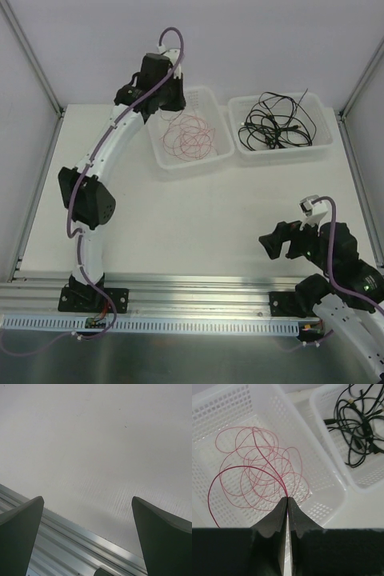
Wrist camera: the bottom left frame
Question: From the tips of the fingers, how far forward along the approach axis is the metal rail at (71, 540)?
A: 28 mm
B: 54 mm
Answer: A: 28 mm

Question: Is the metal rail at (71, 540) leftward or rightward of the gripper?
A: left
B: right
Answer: A: left

